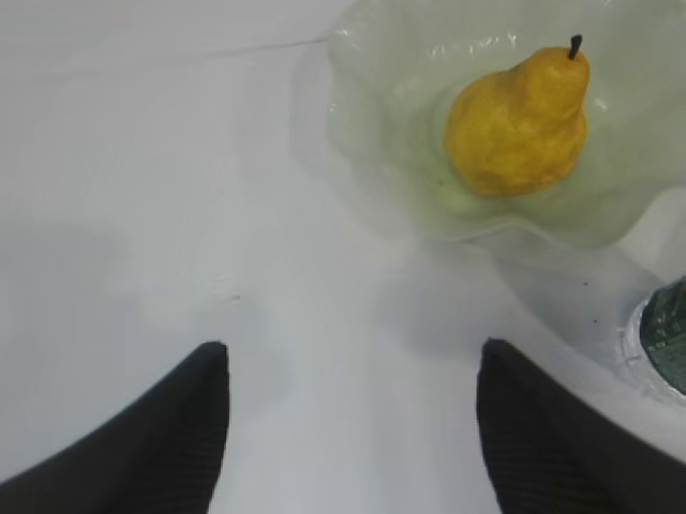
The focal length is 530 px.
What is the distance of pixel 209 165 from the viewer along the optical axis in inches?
13.73

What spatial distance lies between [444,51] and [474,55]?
0.021 metres

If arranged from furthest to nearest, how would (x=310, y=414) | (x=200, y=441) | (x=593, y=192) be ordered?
(x=593, y=192) > (x=310, y=414) > (x=200, y=441)

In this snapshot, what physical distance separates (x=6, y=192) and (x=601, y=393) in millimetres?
380

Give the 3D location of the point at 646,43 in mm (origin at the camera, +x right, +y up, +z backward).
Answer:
(181, 118, -318)

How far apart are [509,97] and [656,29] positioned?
121mm

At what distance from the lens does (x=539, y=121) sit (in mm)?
266

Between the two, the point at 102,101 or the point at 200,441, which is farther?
the point at 102,101

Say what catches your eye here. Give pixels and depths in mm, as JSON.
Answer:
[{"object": "pear", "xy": [517, 123], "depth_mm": 269}, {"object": "plate", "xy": [374, 162], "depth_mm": 288}]

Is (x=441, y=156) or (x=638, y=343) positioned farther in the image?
(x=441, y=156)

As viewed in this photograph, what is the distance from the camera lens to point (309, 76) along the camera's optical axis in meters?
0.375

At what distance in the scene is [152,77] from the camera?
38.5 cm

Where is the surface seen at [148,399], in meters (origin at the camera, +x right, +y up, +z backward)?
(-0.034, -0.027, -0.091)

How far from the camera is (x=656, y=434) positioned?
0.263 metres

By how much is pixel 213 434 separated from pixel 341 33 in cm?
26.9

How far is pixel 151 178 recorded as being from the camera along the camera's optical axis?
0.348 metres

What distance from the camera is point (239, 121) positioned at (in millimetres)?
363

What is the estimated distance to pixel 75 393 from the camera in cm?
29.2
